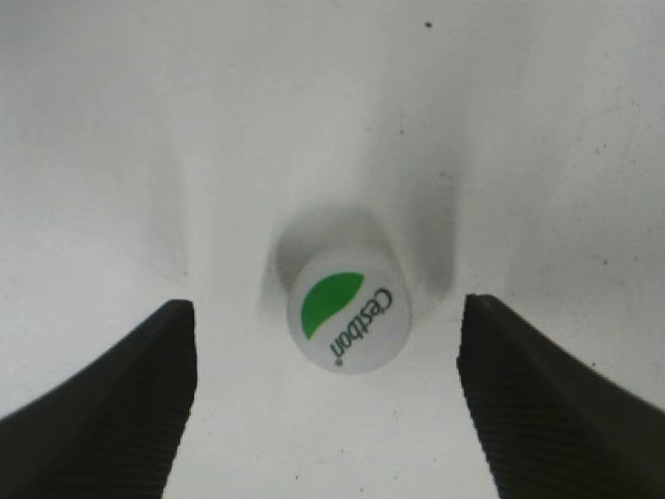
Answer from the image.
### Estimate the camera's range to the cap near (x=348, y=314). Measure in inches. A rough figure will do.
5

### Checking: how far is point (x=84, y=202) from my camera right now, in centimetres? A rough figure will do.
14

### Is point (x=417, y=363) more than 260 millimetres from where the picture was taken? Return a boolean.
False

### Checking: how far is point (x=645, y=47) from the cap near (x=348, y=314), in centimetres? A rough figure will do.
9

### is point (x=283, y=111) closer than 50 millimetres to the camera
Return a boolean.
False

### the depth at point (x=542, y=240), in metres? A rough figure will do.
0.13

